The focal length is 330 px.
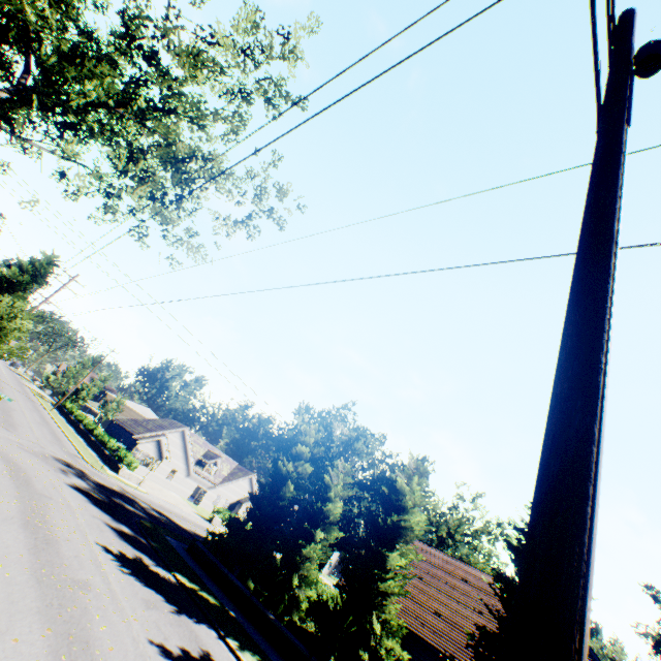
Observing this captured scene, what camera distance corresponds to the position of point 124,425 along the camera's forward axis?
1811 inches

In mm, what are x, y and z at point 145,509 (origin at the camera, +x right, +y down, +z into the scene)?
(-14304, 13826, 25500)

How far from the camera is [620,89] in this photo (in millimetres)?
3180

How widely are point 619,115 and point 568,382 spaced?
9.46ft

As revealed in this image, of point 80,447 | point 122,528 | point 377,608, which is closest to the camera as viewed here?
point 377,608

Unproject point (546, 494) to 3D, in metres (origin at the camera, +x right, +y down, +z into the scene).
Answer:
(0.85, 0.64, 1.30)

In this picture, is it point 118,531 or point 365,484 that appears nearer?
point 118,531

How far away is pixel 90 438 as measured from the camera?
135 ft

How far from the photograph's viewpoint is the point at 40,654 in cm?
707

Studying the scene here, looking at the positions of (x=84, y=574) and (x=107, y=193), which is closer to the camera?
(x=84, y=574)

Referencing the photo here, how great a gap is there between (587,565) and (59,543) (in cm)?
1698

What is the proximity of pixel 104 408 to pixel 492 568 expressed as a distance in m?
71.7

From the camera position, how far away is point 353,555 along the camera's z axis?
51.7ft

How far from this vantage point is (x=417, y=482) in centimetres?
1830

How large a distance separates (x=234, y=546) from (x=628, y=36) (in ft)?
79.4

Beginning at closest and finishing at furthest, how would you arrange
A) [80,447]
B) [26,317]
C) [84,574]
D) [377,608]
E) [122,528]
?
[84,574]
[377,608]
[26,317]
[122,528]
[80,447]

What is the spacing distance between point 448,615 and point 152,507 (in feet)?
77.6

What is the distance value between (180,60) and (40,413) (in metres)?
47.1

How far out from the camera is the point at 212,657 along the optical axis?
11.1m

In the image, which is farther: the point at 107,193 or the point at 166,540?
the point at 166,540

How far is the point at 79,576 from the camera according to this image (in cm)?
1083

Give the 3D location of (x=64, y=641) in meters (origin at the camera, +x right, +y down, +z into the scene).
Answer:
(-6.27, 7.34, 7.79)

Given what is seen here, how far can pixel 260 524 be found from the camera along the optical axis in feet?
70.1
